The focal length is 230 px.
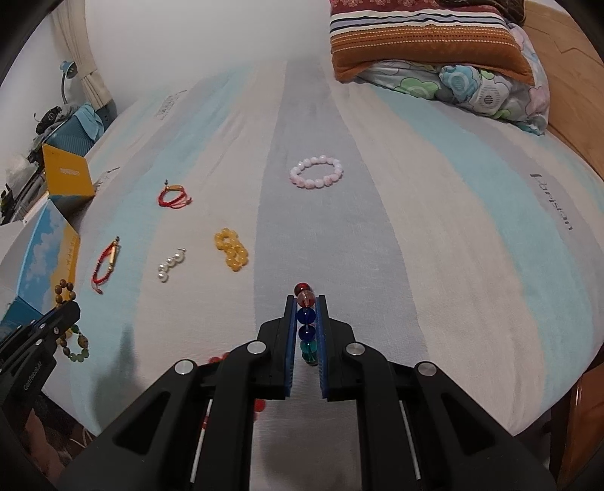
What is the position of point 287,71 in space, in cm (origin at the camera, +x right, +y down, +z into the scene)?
(-8.5, -70.2, 73.9)

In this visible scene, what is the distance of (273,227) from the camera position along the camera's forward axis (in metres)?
0.26

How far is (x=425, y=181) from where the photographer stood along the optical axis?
0.939 feet

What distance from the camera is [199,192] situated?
0.32 m

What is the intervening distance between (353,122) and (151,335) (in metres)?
0.49

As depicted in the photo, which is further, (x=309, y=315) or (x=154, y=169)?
(x=154, y=169)

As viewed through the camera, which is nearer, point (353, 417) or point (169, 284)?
point (353, 417)

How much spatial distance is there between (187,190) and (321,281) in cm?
26.5

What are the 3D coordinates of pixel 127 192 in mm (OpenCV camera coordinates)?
(-379, -114, 369)

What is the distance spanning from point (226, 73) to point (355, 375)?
1234 millimetres

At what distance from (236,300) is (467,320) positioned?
0.723 feet

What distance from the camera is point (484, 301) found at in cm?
17.6

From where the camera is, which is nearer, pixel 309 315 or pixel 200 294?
pixel 309 315

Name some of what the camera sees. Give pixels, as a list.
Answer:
- multicolour glass bead bracelet (305, 315)

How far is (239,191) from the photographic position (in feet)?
1.00

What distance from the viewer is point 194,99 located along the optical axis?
70.8cm

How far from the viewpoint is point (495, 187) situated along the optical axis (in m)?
0.27

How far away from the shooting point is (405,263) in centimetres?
21.5
